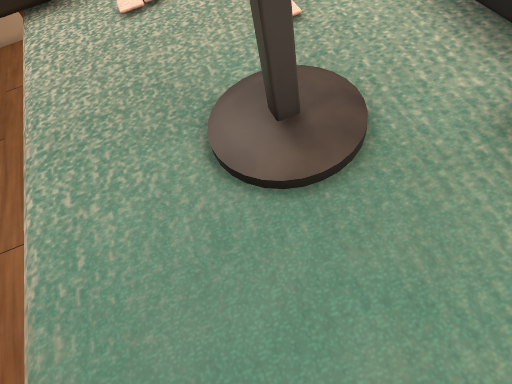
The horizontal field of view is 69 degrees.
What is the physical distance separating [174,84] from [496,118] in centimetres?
21.5

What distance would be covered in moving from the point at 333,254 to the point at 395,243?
31 millimetres

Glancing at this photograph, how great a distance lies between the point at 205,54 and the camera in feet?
0.978

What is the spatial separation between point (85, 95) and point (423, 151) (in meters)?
0.248

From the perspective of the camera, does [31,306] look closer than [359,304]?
No

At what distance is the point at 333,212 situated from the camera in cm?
19.9

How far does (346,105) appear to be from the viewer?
0.224 m

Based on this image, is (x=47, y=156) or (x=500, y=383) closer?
(x=500, y=383)

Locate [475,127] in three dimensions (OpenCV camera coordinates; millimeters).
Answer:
(127, -37, 215)

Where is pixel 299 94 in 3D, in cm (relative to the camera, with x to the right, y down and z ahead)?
(2.7, -6.1, 23.5)

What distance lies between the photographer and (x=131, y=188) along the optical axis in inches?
9.07

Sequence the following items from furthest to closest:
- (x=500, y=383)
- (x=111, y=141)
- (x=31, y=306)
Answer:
(x=111, y=141), (x=31, y=306), (x=500, y=383)

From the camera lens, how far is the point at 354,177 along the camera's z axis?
0.209 metres

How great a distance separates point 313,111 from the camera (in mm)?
224

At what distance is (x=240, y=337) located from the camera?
170 millimetres

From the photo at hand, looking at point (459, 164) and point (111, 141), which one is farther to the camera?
point (111, 141)

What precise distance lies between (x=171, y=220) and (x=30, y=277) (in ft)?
0.273

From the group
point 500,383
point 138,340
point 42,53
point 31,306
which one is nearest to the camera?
point 500,383

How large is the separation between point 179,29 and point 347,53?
149 mm

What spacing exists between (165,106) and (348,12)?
165 millimetres

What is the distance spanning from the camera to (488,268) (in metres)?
0.170

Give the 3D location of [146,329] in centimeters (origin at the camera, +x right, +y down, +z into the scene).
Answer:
(-5.2, 6.6, 17.9)

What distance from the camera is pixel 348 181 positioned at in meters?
0.208
